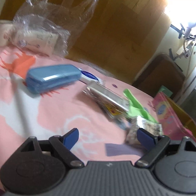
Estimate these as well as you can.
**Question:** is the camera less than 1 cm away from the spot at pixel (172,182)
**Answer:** No

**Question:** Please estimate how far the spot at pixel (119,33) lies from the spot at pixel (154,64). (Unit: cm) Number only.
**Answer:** 24.5

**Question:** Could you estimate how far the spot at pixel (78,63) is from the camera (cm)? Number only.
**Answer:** 40.3

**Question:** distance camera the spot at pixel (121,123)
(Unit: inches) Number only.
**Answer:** 9.4

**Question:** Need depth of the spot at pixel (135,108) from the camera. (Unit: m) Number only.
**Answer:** 0.296

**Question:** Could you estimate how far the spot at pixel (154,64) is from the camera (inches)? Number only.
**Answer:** 19.8

